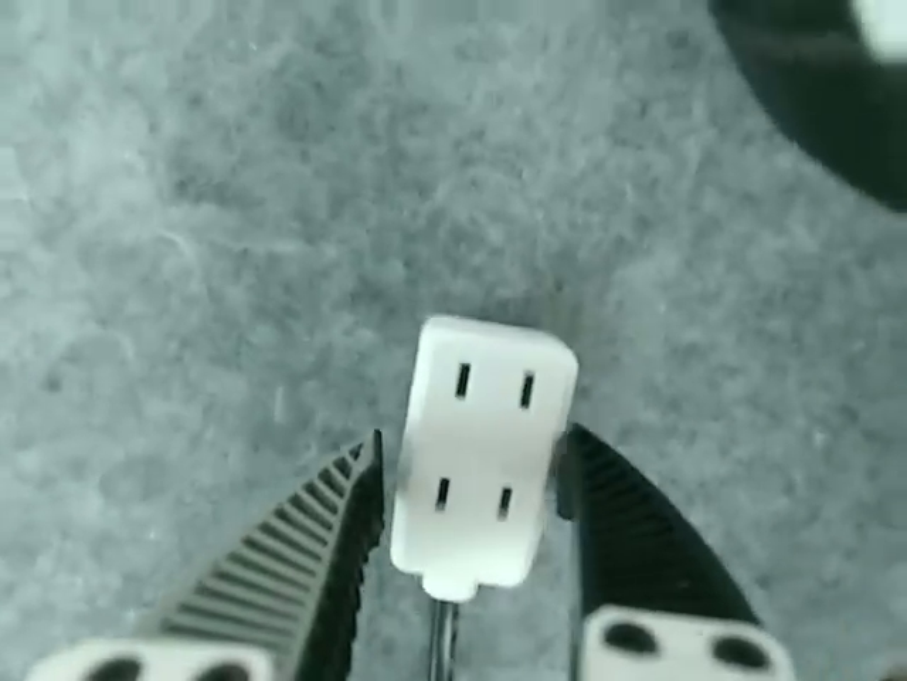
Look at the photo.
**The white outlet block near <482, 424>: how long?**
0.052 m, roughly.

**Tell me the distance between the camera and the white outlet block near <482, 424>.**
I'd estimate 0.112 m.

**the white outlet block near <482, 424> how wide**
Around 0.026 m across.

